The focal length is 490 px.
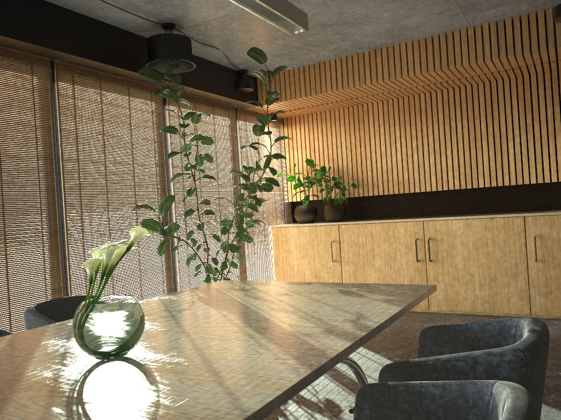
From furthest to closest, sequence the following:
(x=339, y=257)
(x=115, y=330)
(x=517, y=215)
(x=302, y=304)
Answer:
(x=339, y=257)
(x=517, y=215)
(x=302, y=304)
(x=115, y=330)

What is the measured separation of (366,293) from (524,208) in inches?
176

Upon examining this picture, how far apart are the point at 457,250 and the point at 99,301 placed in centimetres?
518

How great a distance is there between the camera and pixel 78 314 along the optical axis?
1.99 m

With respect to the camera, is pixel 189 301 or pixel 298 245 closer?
pixel 189 301

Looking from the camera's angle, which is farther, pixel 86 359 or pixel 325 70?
pixel 325 70

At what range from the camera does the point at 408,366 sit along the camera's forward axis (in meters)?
1.98

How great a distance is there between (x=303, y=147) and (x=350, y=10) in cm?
333

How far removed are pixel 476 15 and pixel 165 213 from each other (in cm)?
403

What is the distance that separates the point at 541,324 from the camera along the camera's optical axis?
2094mm

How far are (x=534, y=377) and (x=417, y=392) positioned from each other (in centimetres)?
52

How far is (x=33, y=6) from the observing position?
165 inches

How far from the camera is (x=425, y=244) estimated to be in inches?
257

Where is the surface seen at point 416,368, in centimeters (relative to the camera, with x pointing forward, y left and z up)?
(197, -55, -64)

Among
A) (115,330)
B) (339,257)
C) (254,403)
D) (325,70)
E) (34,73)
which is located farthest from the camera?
(339,257)

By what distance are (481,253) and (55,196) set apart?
4992mm

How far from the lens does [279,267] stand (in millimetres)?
7712

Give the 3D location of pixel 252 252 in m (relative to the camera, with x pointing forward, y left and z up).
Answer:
(7.28, 0.42, -0.64)

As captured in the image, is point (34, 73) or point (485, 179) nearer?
point (34, 73)

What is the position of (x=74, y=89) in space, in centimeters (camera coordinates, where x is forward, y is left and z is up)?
(480, 203, 119)

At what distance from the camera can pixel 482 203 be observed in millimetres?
6894

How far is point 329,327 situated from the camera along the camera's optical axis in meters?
2.32

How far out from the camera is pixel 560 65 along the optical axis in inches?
236
